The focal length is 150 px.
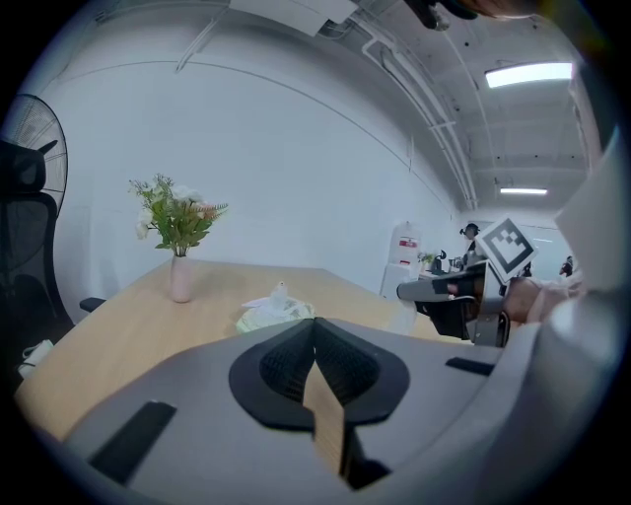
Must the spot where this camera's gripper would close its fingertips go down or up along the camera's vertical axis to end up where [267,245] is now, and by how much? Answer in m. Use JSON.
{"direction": "up", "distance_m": 0.079}

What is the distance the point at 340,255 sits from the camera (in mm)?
1224

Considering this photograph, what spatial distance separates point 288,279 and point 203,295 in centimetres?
39.5

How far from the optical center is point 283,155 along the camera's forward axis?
88.9 centimetres

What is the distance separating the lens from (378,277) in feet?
5.051

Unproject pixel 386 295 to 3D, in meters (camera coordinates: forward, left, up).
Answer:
(1.508, -0.802, -0.512)

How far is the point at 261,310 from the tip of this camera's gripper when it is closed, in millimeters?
220

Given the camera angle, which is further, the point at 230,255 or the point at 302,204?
the point at 302,204

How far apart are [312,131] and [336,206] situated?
620 millimetres

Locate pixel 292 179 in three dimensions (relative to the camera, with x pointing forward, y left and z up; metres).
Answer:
(0.941, 0.148, 0.473)

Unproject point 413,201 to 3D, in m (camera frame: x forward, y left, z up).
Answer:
(1.766, -1.358, 0.651)

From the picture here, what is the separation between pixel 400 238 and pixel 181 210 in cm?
174.4

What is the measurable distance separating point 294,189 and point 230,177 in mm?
412

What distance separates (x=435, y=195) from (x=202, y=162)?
3267 millimetres

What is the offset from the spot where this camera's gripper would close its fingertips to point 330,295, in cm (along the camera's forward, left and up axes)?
(49.1, -6.0, -14.0)

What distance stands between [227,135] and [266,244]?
73.0cm

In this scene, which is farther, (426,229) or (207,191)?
(426,229)

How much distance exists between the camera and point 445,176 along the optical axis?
8.311 feet

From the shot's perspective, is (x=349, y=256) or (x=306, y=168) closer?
(x=306, y=168)

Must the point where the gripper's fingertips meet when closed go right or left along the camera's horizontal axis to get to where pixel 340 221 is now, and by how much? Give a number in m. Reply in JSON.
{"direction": "right", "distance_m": 0.205}

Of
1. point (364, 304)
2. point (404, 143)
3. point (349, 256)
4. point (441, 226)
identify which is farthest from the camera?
point (441, 226)

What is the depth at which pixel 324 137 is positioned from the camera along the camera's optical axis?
1.021 m

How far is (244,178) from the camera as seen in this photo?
0.792m

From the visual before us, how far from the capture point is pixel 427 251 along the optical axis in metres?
2.167

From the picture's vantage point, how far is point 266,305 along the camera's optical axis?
0.984 ft

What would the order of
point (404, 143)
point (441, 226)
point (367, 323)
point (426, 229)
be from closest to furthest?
point (367, 323) < point (404, 143) < point (426, 229) < point (441, 226)

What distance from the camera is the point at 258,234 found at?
88.1 cm
